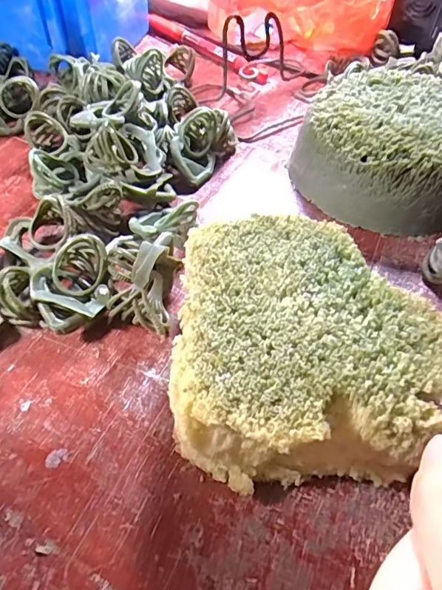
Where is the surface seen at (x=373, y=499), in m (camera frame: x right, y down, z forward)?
(0.055, 0.074, 0.161)

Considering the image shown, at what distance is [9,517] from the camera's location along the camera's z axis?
0.15 m

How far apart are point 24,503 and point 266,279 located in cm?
11.9

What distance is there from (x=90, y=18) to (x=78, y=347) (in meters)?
0.24

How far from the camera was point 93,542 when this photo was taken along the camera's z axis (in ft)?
0.49

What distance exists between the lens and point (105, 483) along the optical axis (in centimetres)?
16.3

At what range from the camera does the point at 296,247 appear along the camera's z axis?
0.18 meters

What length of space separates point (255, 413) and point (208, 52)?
1.096ft

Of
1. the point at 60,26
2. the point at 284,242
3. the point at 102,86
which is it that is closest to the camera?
the point at 284,242

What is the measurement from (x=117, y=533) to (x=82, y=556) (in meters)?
0.01

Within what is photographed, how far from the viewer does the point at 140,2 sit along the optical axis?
375mm

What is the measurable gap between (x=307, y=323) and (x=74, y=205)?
142 mm

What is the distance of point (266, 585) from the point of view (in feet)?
0.47

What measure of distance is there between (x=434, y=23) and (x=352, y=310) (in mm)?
314

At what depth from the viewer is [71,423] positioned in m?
0.18

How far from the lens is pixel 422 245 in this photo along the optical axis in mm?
245

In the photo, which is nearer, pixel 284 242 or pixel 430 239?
pixel 284 242

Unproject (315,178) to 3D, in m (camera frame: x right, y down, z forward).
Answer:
(0.054, -0.066, 0.253)

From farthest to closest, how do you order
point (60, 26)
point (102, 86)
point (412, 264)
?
point (60, 26)
point (102, 86)
point (412, 264)

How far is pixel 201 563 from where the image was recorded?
0.484ft

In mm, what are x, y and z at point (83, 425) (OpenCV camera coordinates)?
(-54, 52, 176)

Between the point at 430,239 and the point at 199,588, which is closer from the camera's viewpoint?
the point at 199,588

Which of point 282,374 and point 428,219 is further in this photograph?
point 428,219
